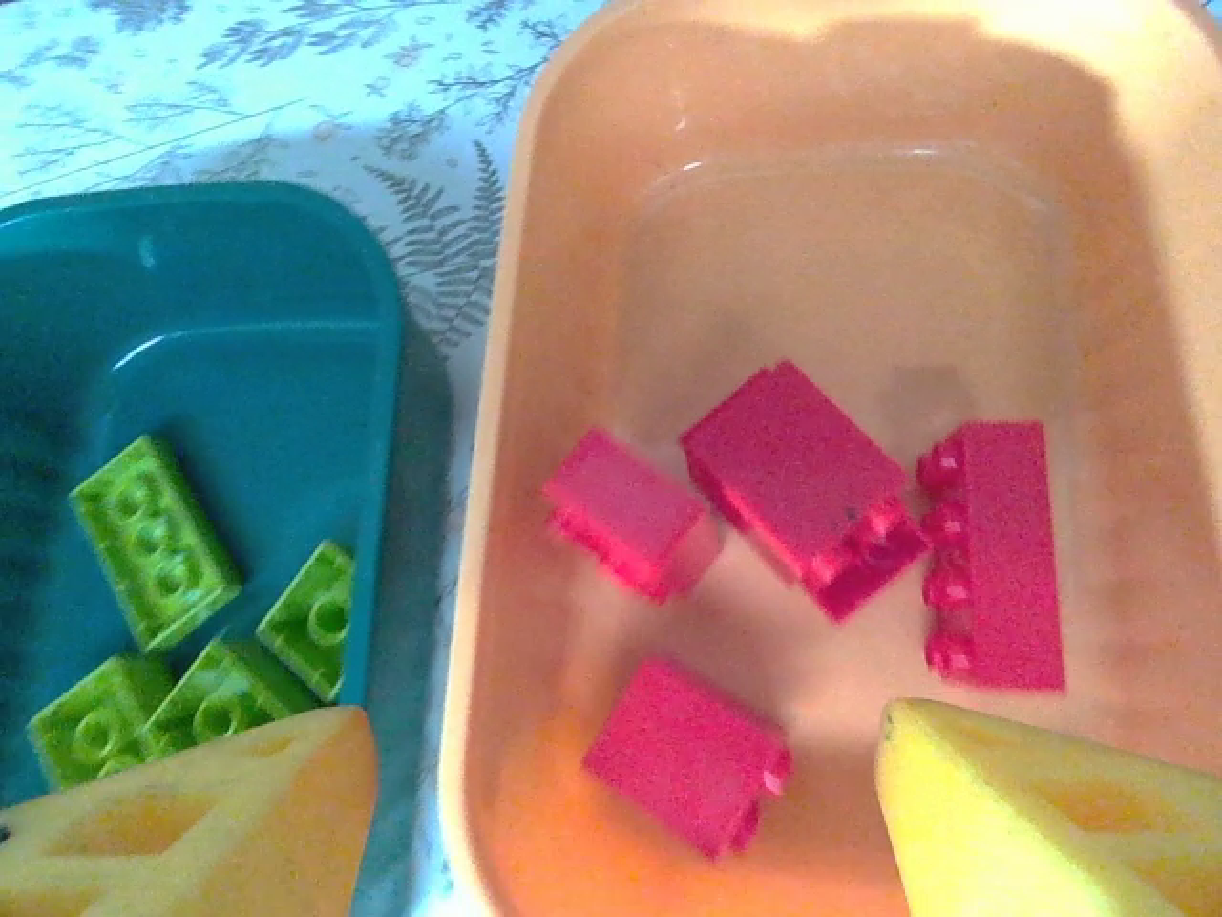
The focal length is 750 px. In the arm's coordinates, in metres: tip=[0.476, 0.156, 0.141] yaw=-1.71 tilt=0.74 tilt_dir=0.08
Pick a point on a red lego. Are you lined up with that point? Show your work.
Red lego: at (680, 746)
Going straight down, the gripper lands at: (695, 709)
Error right in the image ≈ -0.004 m
Error up in the image ≈ -0.009 m
Image right, in the arm's axes = (cos(yaw), sin(yaw)) = (cos(-1.71), sin(-1.71)) = (-0.139, -0.990)
Image up, in the arm's axes = (-sin(yaw), cos(yaw)) = (0.990, -0.139)
Move = error right × image right + error up × image up = -0.004 × (-0.139, -0.990) + (-0.009) × (0.990, -0.139) = (-0.008, 0.005) m
Goal = tip + move = (0.476, 0.156) + (-0.008, 0.005) = (0.468, 0.161) m
Distance to move = √((-0.008)² + 0.005²) = 0.009 m
Lined up (within 0.02 m)? 0.009 < 0.02, so yes
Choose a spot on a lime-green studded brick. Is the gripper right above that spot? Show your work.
Lime-green studded brick: at (172, 574)
Going straight down, the gripper lands at: (695, 709)
Error right in the image ≈ -0.167 m
Error up in the image ≈ 0.040 m
Image right, in the arm's axes = (cos(yaw), sin(yaw)) = (cos(-1.71), sin(-1.71)) = (-0.139, -0.990)
Image up, in the arm's axes = (-sin(yaw), cos(yaw)) = (0.990, -0.139)
Move = error right × image right + error up × image up = -0.167 × (-0.139, -0.990) + 0.040 × (0.990, -0.139) = (0.063, 0.160) m
Goal = tip + move = (0.476, 0.156) + (0.063, 0.160) = (0.539, 0.316) m
Distance to move = √(0.063² + 0.160²) = 0.172 m
Lined up (within 0.02 m)? 0.172 ≥ 0.02, so no
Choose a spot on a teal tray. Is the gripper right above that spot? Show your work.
Teal tray: at (222, 319)
Going straight down, the gripper lands at: (695, 709)
Error right in the image ≈ -0.161 m
Error up in the image ≈ 0.128 m
Image right, in the arm's axes = (cos(yaw), sin(yaw)) = (cos(-1.71), sin(-1.71)) = (-0.139, -0.990)
Image up, in the arm's axes = (-sin(yaw), cos(yaw)) = (0.990, -0.139)
Move = error right × image right + error up × image up = -0.161 × (-0.139, -0.990) + 0.128 × (0.990, -0.139) = (0.149, 0.142) m
Goal = tip + move = (0.476, 0.156) + (0.149, 0.142) = (0.625, 0.298) m
Distance to move = √(0.149² + 0.142²) = 0.206 m
Lined up (within 0.02 m)? 0.206 ≥ 0.02, so no
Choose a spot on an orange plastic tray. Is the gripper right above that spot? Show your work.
Orange plastic tray: at (948, 205)
Going straight down, the gripper lands at: (695, 709)
Error right in the image ≈ 0.081 m
Error up in the image ≈ 0.144 m
Image right, in the arm's axes = (cos(yaw), sin(yaw)) = (cos(-1.71), sin(-1.71)) = (-0.139, -0.990)
Image up, in the arm's axes = (-sin(yaw), cos(yaw)) = (0.990, -0.139)
Move = error right × image right + error up × image up = 0.081 × (-0.139, -0.990) + 0.144 × (0.990, -0.139) = (0.131, -0.100) m
Goal = tip + move = (0.476, 0.156) + (0.131, -0.100) = (0.607, 0.056) m
Distance to move = √(0.131² + (-0.100)²) = 0.165 m
Lined up (within 0.02 m)? 0.165 ≥ 0.02, so no
